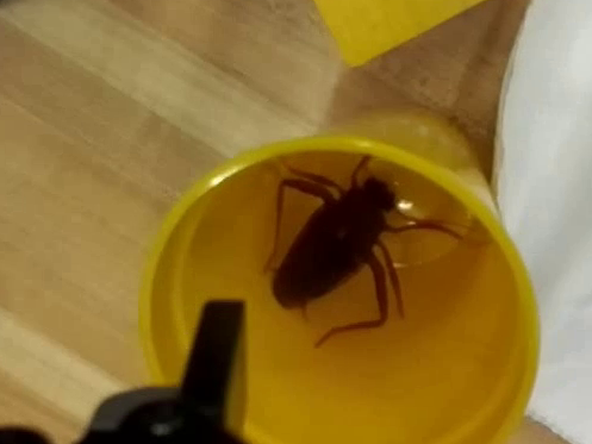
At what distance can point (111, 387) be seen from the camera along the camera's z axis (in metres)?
0.355

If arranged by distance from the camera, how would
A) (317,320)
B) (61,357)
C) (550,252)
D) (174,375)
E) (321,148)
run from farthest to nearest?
(61,357) → (550,252) → (317,320) → (174,375) → (321,148)

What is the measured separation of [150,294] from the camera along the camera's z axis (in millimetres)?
196

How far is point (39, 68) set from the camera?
1.056ft

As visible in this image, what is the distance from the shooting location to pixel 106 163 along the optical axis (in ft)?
1.071

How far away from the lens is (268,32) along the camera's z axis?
0.298m

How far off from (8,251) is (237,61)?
0.122m

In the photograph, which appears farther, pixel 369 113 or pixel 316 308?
pixel 369 113

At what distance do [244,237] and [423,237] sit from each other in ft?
0.273

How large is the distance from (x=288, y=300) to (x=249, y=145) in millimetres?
72

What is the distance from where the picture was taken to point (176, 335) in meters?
0.212

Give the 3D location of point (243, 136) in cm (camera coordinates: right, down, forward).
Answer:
(-1.8, -3.0, 31.1)

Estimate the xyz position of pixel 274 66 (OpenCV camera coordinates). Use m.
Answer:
(-0.007, -0.053, 0.301)

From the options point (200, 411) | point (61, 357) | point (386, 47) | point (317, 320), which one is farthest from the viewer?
point (61, 357)

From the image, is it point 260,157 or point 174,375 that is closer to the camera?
point 260,157

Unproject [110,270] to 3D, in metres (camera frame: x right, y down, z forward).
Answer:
(-0.071, 0.019, 0.339)

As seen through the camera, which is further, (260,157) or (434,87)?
(434,87)

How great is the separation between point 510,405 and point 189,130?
0.171 m

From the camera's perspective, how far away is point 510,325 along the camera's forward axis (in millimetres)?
204

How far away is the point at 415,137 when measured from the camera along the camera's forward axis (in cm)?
21.1

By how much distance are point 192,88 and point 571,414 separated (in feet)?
0.575

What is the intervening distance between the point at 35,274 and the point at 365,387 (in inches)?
6.46

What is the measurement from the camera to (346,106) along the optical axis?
299 millimetres
